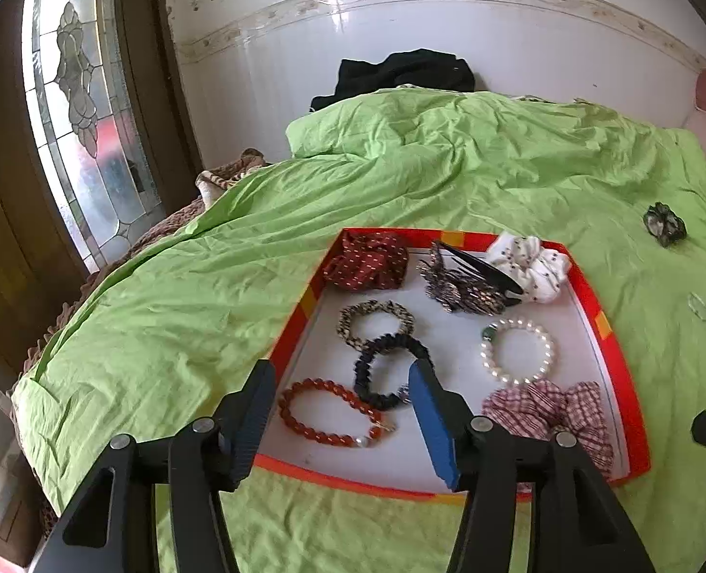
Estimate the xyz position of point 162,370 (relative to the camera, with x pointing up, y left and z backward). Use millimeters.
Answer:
(-72, 162, -211)

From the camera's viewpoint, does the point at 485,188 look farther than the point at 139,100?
No

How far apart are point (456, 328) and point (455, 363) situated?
0.04 meters

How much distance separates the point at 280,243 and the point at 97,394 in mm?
272

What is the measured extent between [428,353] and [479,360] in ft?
0.14

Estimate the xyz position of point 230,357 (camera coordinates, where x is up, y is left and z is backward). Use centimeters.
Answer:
(-6.0, 10.2, -23.2)

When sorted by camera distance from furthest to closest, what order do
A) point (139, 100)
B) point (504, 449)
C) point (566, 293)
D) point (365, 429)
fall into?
point (139, 100)
point (566, 293)
point (365, 429)
point (504, 449)

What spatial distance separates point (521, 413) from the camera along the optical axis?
0.14 metres

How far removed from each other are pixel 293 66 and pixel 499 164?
2.360 feet

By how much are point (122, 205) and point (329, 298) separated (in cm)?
86.8

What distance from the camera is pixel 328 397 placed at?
19.4 cm

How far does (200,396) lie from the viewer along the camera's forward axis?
0.637ft

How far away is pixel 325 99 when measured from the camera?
0.67 meters

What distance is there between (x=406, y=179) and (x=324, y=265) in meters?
0.27

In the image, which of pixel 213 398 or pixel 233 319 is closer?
pixel 213 398

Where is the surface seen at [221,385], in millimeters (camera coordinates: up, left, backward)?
(-77, 102, -207)

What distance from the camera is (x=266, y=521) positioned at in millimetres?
126

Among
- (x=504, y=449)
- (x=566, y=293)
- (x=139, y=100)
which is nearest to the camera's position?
(x=504, y=449)

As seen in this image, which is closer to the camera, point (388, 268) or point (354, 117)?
point (388, 268)

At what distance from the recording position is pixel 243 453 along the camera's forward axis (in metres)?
0.07

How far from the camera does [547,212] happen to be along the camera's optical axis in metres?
0.38

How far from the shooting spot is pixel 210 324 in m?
0.26

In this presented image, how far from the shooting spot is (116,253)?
2.338 feet
